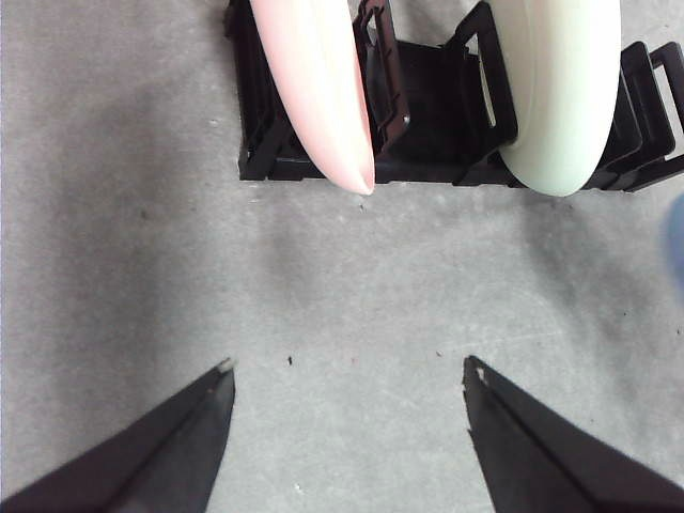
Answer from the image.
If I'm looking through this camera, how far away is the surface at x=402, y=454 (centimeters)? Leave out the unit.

31.6

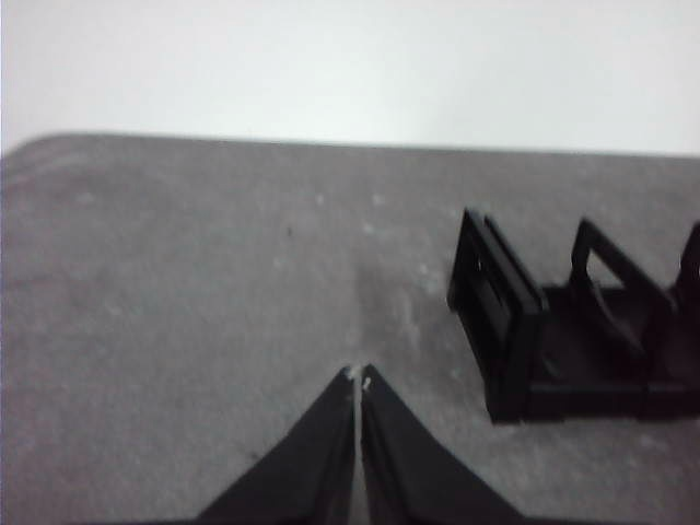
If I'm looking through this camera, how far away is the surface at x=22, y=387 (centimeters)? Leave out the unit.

28.3

